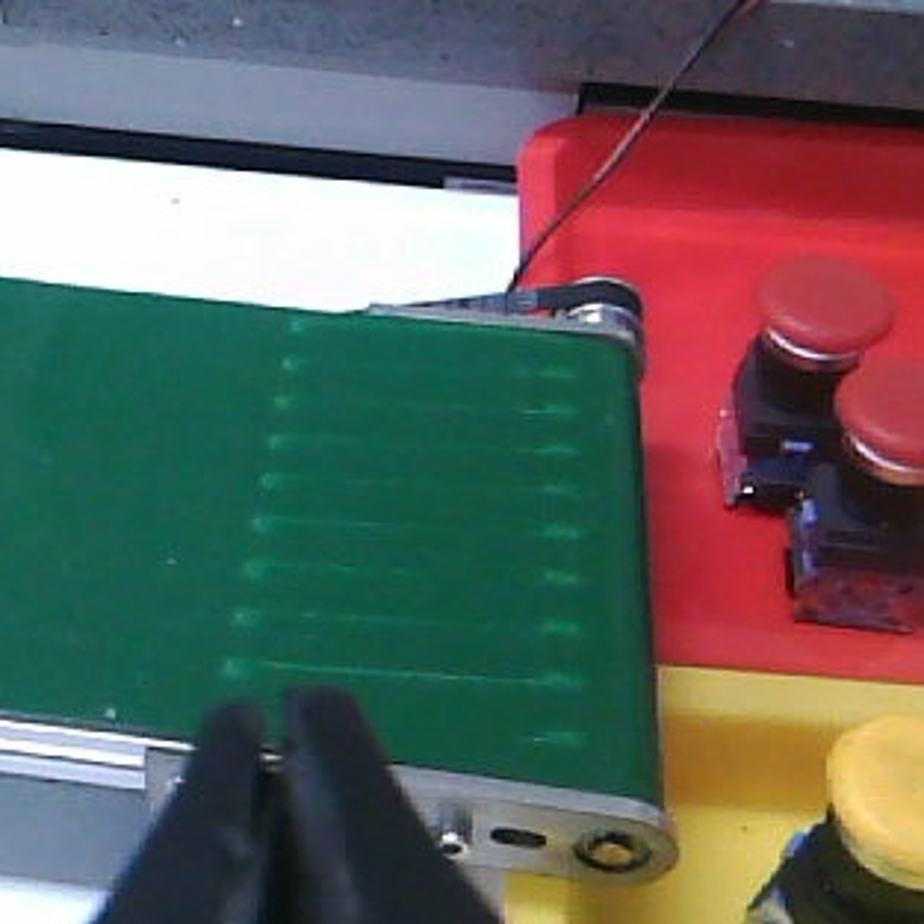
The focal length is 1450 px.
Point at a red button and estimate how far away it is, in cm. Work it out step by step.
Position in the image: (822, 302)
Edges: (760, 305), (893, 305)
Size in the image = 893 - 760 = 133 px
True size ≈ 3.6 cm
Distance from the camera = focal length * true size / size in the image = 1450 * 3.6 / 133 = 39.2 cm
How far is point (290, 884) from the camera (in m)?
0.089
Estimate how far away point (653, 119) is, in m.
0.516
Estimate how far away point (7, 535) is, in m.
0.355
